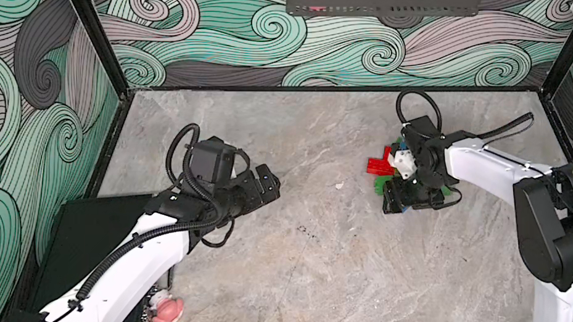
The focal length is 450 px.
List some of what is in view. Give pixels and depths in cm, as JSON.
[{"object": "pink white small toy", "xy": [163, 309], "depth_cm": 82.7}]
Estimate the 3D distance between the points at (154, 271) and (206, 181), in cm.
15.5
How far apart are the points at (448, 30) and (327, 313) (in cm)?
73.9
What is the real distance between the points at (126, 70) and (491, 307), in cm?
105.8
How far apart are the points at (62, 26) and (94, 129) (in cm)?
27.3
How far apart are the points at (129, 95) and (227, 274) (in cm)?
61.8
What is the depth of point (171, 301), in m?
0.839
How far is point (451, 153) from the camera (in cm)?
71.3
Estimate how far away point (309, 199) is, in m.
1.024
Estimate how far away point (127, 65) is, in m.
1.215
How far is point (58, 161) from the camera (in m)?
0.984
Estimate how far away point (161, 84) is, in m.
1.271
